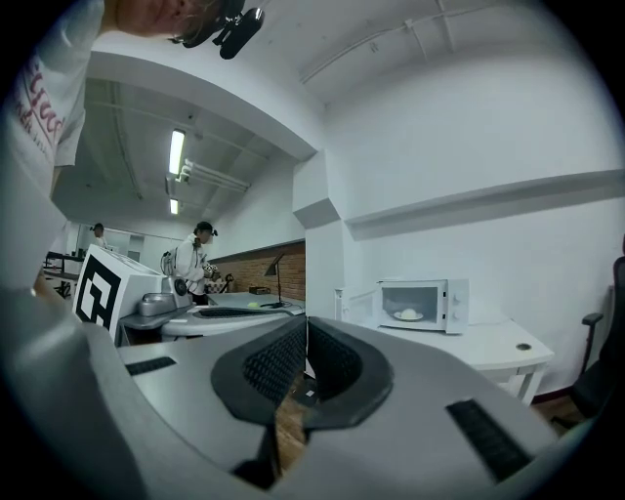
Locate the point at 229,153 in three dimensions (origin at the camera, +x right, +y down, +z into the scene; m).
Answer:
(-1.587, -1.790, 2.383)

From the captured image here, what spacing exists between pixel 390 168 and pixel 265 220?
1761mm

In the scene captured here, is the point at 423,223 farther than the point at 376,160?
No

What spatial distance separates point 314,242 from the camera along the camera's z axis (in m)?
1.316

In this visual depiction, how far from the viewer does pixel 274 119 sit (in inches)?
35.88

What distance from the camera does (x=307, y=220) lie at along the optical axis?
1.332 metres

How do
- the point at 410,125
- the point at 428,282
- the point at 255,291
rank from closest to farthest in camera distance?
1. the point at 428,282
2. the point at 410,125
3. the point at 255,291

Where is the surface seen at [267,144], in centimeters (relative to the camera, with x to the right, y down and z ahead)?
(-76.3, -174.4, 218.0)

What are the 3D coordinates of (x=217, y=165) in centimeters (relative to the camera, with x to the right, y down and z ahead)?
(-202.7, -172.6, 262.6)

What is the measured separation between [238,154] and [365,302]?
10.256ft

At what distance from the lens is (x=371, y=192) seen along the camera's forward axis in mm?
1028

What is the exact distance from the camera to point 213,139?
6.467ft

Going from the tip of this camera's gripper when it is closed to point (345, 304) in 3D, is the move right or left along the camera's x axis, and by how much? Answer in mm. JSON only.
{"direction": "right", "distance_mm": 127}

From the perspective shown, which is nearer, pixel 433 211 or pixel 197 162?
pixel 433 211

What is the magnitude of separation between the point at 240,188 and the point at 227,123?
4.601ft

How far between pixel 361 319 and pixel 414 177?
0.939 metres

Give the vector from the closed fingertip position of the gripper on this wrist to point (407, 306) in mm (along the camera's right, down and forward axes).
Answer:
(514, 266, 563)

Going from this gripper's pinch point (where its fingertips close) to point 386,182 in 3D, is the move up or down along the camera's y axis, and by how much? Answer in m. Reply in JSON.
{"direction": "up", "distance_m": 0.515}

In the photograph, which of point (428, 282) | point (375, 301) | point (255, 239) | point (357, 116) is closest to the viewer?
point (428, 282)

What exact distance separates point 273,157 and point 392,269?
98.51 inches

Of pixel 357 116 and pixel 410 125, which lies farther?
pixel 357 116

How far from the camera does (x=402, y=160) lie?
0.877 meters

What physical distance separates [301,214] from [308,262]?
0.440 meters

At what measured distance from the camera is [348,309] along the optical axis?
513 millimetres

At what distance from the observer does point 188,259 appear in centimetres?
125.9

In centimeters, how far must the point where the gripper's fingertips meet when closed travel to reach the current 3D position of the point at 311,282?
120.6

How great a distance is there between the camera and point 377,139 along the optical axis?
3.365ft
